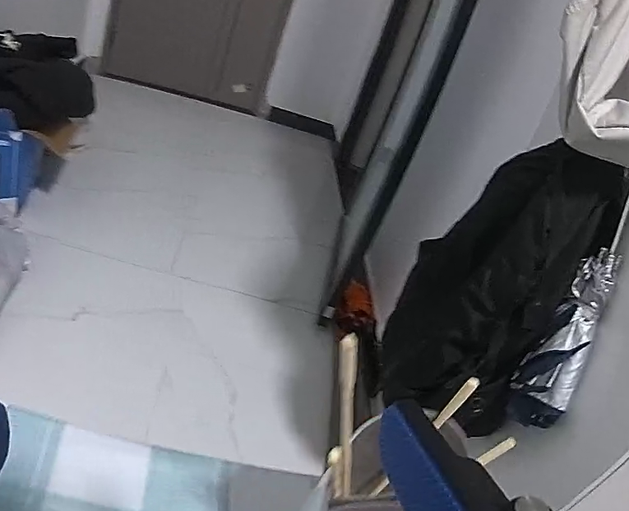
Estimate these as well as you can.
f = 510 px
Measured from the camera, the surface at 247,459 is 0.91 m away.
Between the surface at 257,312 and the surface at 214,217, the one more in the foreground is the surface at 257,312.
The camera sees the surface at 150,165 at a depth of 1.69 m.
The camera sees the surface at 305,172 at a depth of 2.12 m.
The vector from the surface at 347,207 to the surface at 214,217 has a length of 0.56 m.
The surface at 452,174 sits 1.10 m from the camera.
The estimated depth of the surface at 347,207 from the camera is 1.91 m.
